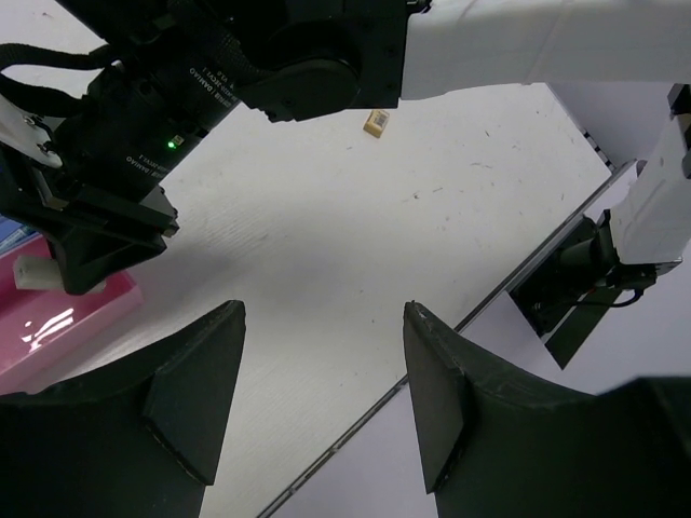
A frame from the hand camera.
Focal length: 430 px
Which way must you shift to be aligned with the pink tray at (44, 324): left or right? Left, as far as I can tell.
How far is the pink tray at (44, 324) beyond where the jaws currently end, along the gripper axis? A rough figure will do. 10 cm forward.
